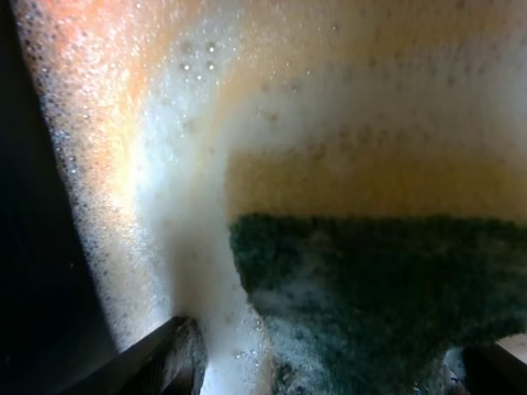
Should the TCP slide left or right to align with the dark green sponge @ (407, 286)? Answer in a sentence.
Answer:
Relative to the end effector, the dark green sponge @ (407, 286) falls on the right.
